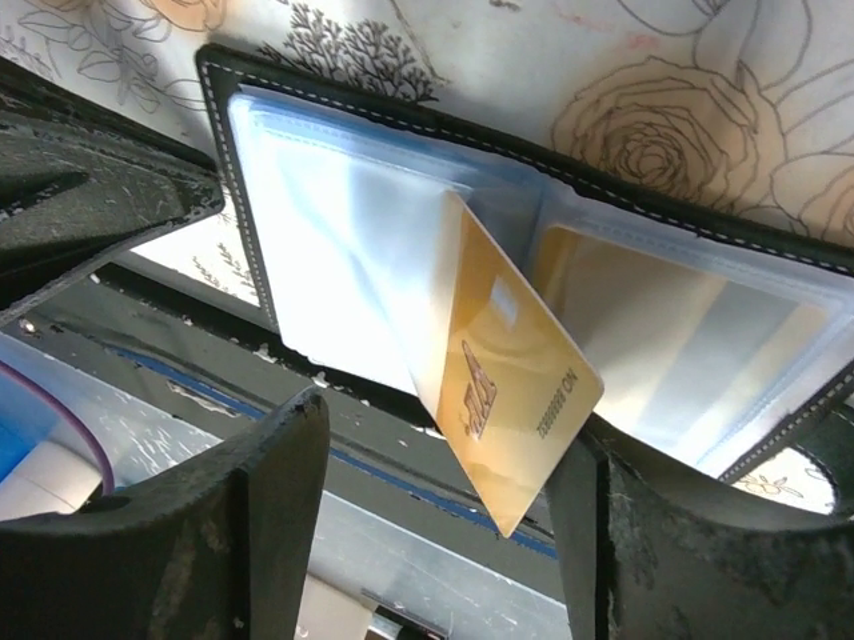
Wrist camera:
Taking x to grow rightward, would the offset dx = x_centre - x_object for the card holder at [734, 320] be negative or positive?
negative

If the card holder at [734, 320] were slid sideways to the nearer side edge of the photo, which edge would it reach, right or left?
right

